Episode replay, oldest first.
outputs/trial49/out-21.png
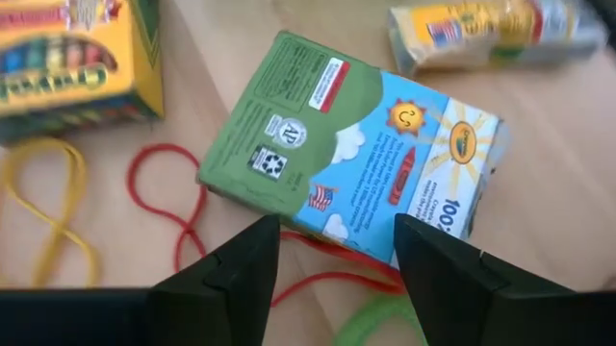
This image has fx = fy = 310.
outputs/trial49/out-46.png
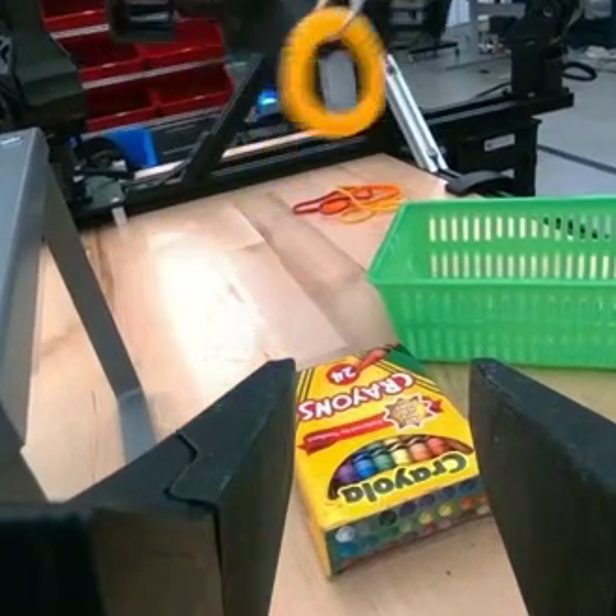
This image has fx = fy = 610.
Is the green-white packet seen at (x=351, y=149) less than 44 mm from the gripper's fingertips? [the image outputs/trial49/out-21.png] yes
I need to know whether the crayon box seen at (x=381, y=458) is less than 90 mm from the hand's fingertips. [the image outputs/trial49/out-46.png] no
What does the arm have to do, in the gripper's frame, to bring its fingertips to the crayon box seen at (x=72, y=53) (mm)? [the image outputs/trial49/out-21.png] 109 mm to the left, 59 mm up and 41 mm forward in the hand's frame.
